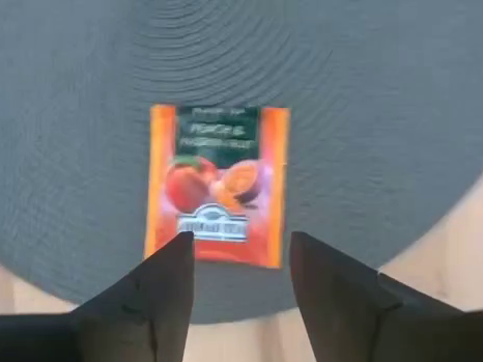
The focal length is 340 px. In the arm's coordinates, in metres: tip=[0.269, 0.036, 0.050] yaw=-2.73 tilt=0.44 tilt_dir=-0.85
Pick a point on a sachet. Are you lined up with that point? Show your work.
Sachet: at (217, 185)
Going straight down, the gripper lands at: (251, 233)
Error right in the picture ≈ -0.016 m
Error up in the picture ≈ 0.023 m
Picture right, in the arm's axes = (cos(yaw), sin(yaw)) = (cos(-2.73), sin(-2.73)) = (-0.916, -0.400)
Picture up, in the arm's axes = (-sin(yaw), cos(yaw)) = (0.400, -0.916)
Move = error right · picture right + error up · picture up = -0.016 · (-0.916, -0.400) + 0.023 · (0.400, -0.916) = (0.024, -0.015) m
New position = tip + move = (0.269, 0.036) + (0.024, -0.015) = (0.293, 0.021) m
Distance to move = √(0.024² + (-0.015)²) = 0.028 m
Lined up (within 0.02 m)? 0.028 ≥ 0.02, so no
